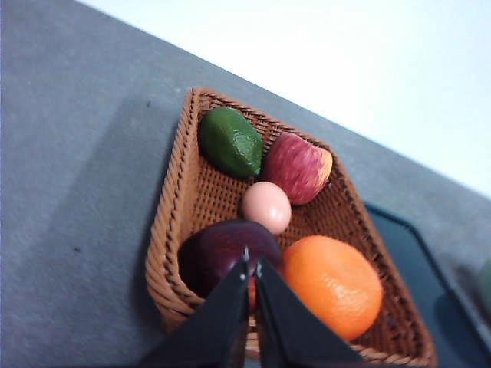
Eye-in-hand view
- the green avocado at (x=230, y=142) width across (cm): 8
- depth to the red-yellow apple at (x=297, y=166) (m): 0.35
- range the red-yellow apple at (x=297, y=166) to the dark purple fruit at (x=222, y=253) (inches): 7
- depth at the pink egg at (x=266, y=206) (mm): 301
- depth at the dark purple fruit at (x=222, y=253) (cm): 20
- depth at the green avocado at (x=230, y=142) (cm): 35
